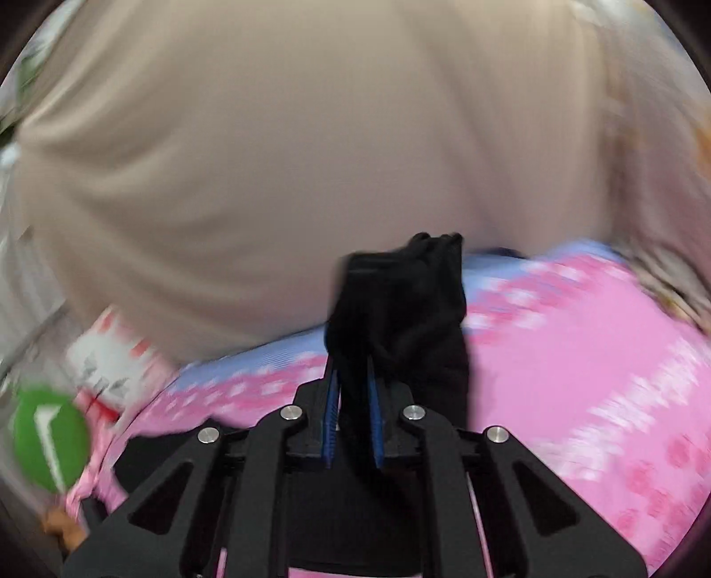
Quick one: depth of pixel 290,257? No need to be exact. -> Around 436 mm
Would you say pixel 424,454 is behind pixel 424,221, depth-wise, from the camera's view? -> No
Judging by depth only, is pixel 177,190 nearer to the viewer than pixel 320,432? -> No
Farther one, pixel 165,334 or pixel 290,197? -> Pixel 165,334
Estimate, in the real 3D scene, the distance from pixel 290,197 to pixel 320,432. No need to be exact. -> Around 359 mm
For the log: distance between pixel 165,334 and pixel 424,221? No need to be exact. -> Around 721 mm
